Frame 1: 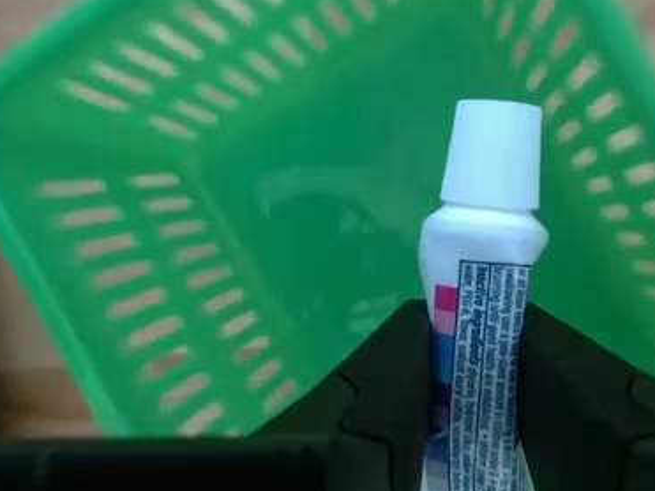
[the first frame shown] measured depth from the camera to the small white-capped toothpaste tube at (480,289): 92 millimetres.
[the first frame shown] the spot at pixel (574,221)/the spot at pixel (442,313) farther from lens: The spot at pixel (574,221).
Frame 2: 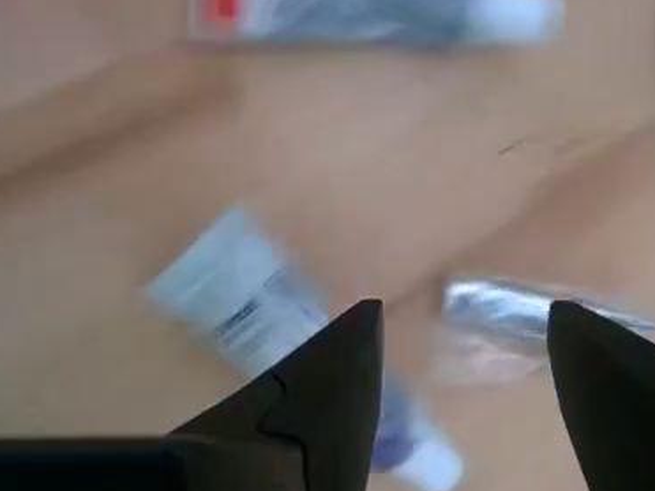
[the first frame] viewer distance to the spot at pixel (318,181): 156 millimetres.
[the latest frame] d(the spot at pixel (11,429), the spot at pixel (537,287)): 159 millimetres.
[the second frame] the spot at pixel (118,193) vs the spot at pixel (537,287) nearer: The spot at pixel (118,193).
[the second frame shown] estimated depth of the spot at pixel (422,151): 180 millimetres.
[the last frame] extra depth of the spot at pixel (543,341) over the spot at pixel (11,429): 37 millimetres.
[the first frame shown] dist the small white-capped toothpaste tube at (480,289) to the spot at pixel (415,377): 22 millimetres.
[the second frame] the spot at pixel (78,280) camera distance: 157 millimetres.
